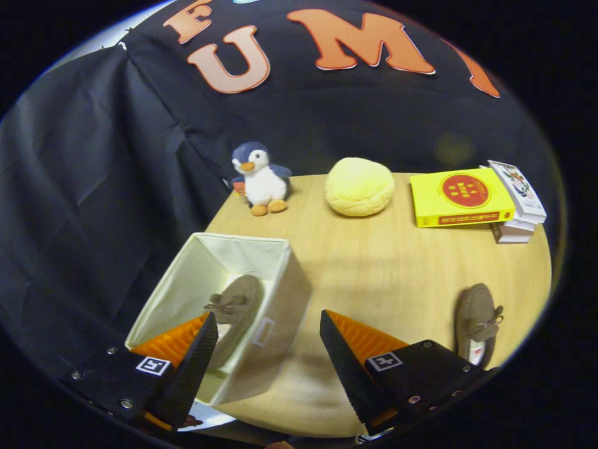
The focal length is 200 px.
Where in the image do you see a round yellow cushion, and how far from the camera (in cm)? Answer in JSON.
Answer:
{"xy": [359, 186], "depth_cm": 42.2}

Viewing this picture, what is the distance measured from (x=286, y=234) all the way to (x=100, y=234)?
0.718m

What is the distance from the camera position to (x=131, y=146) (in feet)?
2.021

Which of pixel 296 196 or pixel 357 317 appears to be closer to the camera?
pixel 357 317

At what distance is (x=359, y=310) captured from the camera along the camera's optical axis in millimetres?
327

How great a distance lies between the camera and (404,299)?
1.042ft

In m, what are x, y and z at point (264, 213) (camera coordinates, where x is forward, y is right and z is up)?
(0.577, -0.098, 0.036)

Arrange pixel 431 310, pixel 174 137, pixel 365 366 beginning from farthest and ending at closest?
pixel 174 137 → pixel 431 310 → pixel 365 366

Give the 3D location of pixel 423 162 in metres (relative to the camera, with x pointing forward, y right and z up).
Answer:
(0.550, 0.413, 0.231)

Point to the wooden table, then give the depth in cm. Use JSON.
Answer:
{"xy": [393, 267], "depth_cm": 37.1}

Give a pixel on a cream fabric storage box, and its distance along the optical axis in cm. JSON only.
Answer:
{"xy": [279, 300], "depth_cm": 23.4}

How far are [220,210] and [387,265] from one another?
21.62 inches

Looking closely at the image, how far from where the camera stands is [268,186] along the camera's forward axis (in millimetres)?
538

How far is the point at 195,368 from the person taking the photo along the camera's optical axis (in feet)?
0.231

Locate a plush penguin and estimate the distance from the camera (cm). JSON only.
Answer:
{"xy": [260, 179], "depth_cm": 53.0}

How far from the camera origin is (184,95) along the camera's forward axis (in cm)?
61.0

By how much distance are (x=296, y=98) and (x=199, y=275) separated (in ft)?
2.097

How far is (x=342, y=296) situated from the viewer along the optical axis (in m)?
0.356

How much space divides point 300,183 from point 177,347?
62.7 cm

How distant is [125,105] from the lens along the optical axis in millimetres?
509

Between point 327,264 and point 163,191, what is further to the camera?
point 163,191
